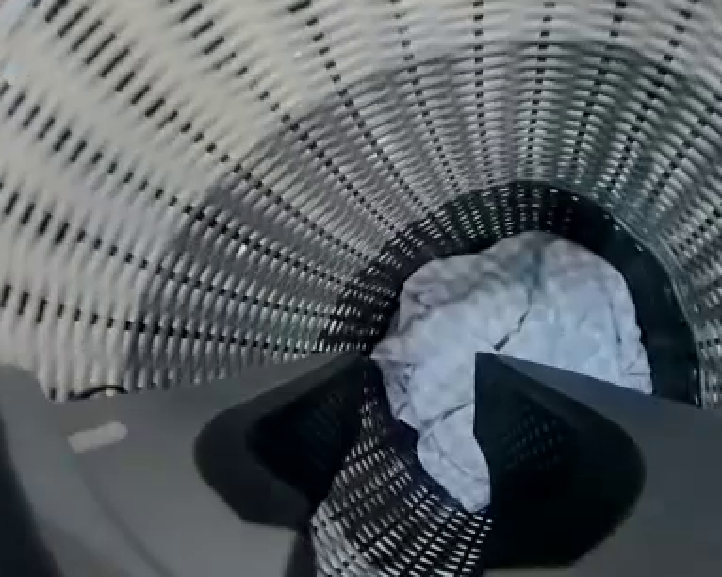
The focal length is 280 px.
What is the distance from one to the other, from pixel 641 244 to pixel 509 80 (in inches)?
6.80

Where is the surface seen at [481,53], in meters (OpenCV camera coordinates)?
(0.070, -0.141, 0.124)

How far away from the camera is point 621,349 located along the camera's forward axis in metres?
0.221

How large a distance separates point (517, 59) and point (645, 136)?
0.101 meters

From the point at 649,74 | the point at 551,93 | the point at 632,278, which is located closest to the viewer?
the point at 649,74

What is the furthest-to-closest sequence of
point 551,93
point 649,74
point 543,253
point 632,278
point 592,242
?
point 543,253 → point 592,242 → point 632,278 → point 551,93 → point 649,74

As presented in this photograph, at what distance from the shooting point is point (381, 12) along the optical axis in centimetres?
10.3

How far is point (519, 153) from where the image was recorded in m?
0.200

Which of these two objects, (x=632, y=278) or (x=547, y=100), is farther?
(x=632, y=278)

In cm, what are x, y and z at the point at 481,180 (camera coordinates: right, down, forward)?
(11.3, -10.0, 23.9)

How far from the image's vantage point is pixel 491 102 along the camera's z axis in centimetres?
15.9

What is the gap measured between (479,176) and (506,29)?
0.140 meters

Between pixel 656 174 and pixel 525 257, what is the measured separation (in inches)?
6.18

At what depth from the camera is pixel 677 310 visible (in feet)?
0.472

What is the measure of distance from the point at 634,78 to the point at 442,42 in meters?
0.123

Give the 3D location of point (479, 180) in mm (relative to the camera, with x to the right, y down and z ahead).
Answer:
(111, -100, 240)

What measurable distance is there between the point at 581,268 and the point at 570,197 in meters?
0.083

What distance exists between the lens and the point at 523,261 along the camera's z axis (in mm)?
265

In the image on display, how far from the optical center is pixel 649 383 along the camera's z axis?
194 millimetres

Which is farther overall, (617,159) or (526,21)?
(617,159)

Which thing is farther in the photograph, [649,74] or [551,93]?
[551,93]

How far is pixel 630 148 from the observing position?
0.123m

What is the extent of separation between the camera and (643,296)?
18.6 cm
